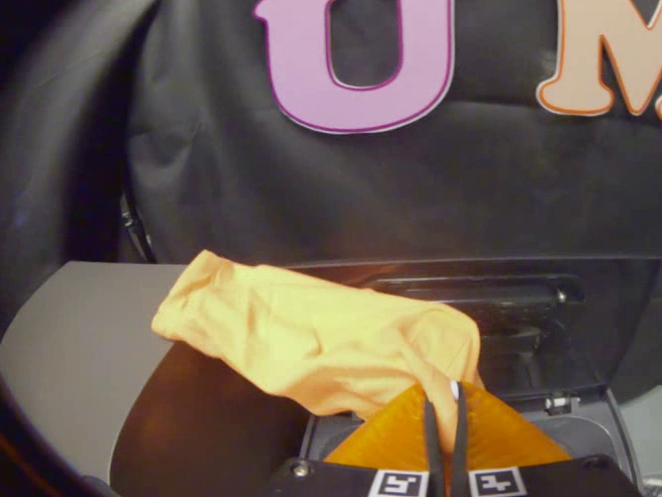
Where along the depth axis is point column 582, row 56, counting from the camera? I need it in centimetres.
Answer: Looks like 25.7 cm.
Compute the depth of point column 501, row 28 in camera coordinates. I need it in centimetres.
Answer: Somewhere near 28.6 cm.
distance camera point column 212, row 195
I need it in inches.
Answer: Roughly 22.0 in.
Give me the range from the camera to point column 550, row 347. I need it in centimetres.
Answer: It's about 25.1 cm away.
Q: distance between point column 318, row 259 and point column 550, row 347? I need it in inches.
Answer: Around 15.9 in, point to point.
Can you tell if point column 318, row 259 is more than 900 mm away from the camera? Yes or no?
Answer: no
